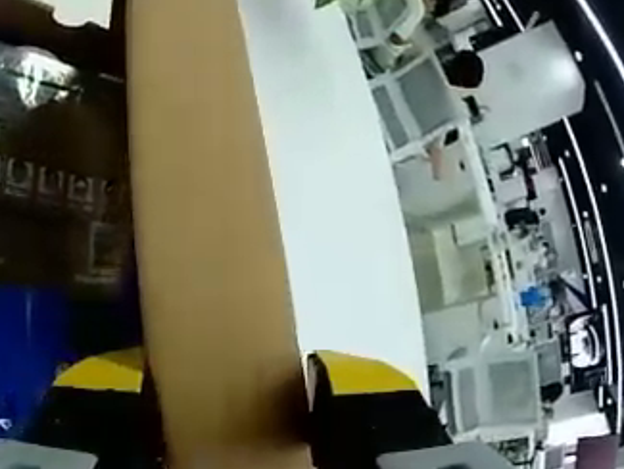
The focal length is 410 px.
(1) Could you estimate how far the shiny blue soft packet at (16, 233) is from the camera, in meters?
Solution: ~0.183 meters
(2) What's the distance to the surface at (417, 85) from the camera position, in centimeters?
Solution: ~227.8 centimeters
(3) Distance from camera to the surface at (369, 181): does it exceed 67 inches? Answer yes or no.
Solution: no
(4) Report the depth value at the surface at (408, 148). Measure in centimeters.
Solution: ~238.3 centimeters
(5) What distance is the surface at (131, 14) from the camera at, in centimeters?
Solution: ~10.4 centimeters
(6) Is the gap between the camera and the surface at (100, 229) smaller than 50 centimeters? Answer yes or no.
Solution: yes
